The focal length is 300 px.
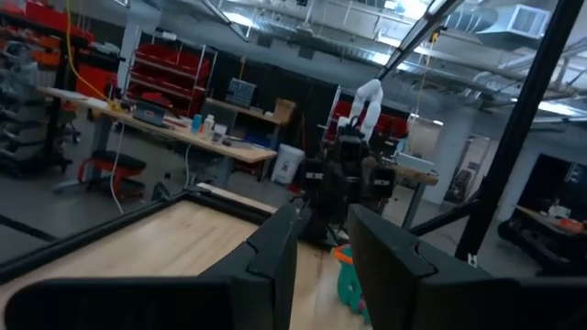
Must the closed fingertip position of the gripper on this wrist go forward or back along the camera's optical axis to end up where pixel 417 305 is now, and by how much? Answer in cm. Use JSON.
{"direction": "back", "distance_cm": 5.1}

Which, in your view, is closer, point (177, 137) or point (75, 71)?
point (177, 137)

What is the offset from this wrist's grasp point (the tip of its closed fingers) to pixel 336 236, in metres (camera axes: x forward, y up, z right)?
(0.660, -0.160, 0.095)

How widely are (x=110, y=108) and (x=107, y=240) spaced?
2.116m

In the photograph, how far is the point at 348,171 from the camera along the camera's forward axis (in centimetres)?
61.2

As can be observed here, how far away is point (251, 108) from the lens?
4384 mm

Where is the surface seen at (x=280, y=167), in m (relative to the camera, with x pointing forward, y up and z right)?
(4.438, 0.008, -0.227)

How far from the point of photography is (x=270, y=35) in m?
4.903

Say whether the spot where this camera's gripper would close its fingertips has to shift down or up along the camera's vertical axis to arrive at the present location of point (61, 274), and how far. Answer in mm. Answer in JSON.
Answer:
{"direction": "down", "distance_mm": 130}

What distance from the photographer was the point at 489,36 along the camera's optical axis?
3.193 metres

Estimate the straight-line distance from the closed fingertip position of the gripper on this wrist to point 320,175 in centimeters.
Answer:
50.0

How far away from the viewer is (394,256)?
6.8 cm

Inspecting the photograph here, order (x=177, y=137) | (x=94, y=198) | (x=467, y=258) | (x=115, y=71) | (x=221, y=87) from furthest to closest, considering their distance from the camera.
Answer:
(x=221, y=87) → (x=115, y=71) → (x=94, y=198) → (x=177, y=137) → (x=467, y=258)

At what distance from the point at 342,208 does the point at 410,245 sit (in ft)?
2.279

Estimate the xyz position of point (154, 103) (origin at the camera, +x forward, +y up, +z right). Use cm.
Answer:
(221.0, 48.5, -105.5)

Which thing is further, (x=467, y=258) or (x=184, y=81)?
(x=184, y=81)

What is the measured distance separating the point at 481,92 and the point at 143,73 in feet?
16.687

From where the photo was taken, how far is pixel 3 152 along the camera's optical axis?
7.918ft

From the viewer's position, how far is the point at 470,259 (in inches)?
28.17

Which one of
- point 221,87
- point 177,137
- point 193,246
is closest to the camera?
point 193,246

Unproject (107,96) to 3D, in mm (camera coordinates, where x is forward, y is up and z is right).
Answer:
(2734, 662, -1745)

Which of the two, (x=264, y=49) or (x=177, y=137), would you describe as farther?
(x=264, y=49)

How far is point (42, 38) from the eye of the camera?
2402 mm

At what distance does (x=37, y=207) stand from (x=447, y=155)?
507.2 cm

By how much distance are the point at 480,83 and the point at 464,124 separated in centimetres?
63.9

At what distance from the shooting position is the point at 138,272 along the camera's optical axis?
46.1 cm

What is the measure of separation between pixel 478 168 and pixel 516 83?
1342 mm
